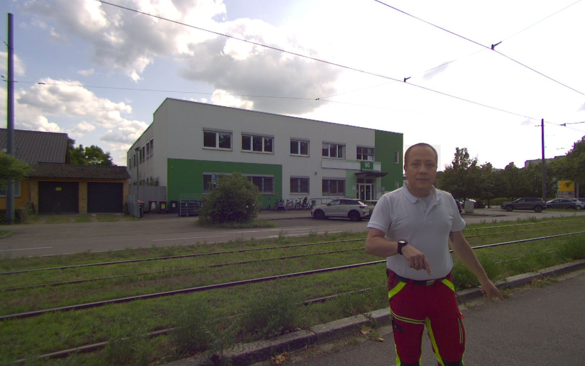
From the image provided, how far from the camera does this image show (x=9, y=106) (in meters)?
18.1

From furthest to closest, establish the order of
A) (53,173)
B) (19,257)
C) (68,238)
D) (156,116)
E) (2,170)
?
(156,116) → (53,173) → (2,170) → (68,238) → (19,257)

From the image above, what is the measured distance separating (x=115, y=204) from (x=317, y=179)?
19445mm

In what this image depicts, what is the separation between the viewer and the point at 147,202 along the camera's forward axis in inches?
1051

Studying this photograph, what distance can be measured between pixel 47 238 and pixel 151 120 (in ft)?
74.4

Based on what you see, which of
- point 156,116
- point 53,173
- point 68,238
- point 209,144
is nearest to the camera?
point 68,238

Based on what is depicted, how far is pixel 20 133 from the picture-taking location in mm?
29785

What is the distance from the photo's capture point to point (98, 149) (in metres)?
42.4

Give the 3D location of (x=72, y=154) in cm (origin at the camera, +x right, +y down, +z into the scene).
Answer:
(-2655, -329, 3981)

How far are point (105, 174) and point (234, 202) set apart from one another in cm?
1230

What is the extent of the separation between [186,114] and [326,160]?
50.3 feet

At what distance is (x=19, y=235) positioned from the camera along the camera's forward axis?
13.1 meters

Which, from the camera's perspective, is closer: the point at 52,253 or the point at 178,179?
the point at 52,253

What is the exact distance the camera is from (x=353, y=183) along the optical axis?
3833 cm

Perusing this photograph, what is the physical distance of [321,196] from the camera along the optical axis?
118 ft

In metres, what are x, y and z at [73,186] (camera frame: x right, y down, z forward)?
(-16.00, 0.22, 24.01)

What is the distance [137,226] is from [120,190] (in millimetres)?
10926

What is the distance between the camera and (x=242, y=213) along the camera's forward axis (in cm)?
1853

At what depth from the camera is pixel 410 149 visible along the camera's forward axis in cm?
190

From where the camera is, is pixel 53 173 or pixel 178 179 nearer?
pixel 53 173

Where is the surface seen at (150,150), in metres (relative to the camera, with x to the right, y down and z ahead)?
(-14.95, -3.29, 34.68)

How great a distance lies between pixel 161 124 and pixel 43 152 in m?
9.55

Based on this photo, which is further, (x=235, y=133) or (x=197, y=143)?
(x=235, y=133)
